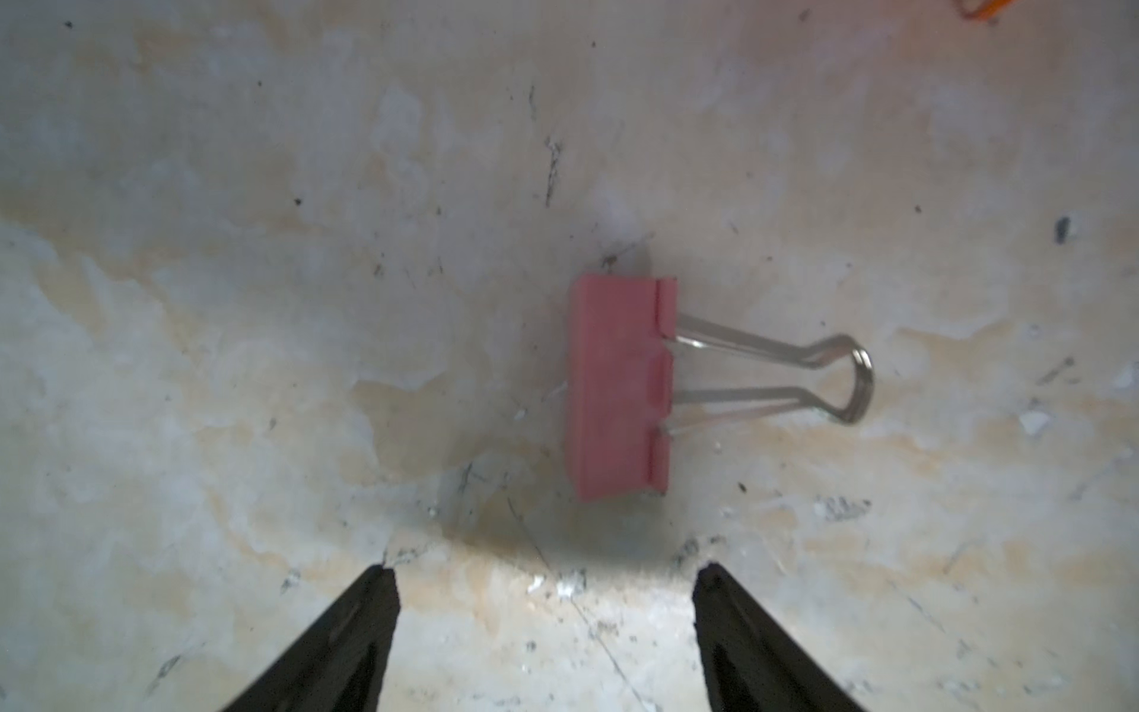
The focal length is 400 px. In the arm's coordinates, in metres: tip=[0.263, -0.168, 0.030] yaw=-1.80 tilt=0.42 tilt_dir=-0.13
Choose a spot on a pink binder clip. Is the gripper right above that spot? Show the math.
Pink binder clip: at (616, 388)
Going straight down, the gripper lands at: (556, 539)
Error right in the picture: about 0.015 m
Error up in the picture: about 0.044 m
Picture right, in the arm's axes = (cos(yaw), sin(yaw)) = (cos(-1.80), sin(-1.80)) = (-0.227, -0.974)
Picture up, in the arm's axes = (-sin(yaw), cos(yaw)) = (0.974, -0.227)
Move = error right * picture right + error up * picture up = 0.015 * (-0.227, -0.974) + 0.044 * (0.974, -0.227) = (0.039, -0.025) m
New position = tip + move = (0.263, -0.168) + (0.039, -0.025) = (0.302, -0.193) m
Length of the move = sqrt(0.039^2 + (-0.025)^2) = 0.046 m
Lined up (within 0.02 m)? 0.046 >= 0.02, so no
